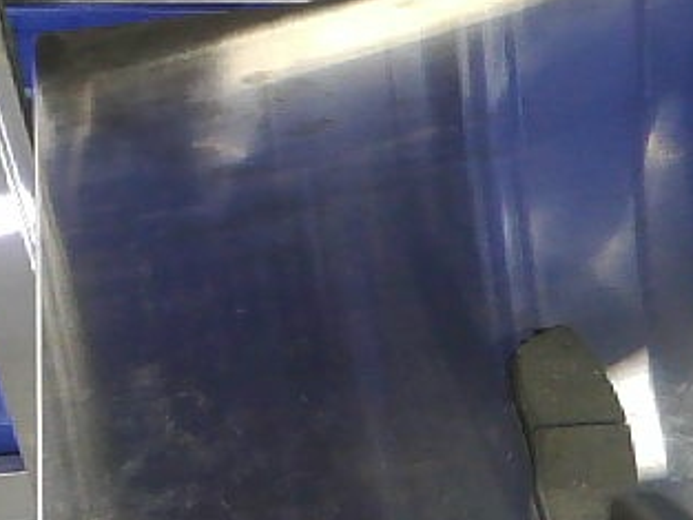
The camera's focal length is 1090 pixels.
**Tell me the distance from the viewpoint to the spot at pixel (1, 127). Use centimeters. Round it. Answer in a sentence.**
The depth is 62 centimeters.

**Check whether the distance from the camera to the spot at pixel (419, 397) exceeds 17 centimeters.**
yes

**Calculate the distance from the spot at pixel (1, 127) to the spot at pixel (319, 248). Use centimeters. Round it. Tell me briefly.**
Straight line: 25 centimeters.

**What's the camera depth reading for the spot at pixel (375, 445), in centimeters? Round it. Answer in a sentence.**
The spot at pixel (375, 445) sits about 39 centimeters away.

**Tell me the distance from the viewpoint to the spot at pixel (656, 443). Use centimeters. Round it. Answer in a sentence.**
The depth is 39 centimeters.

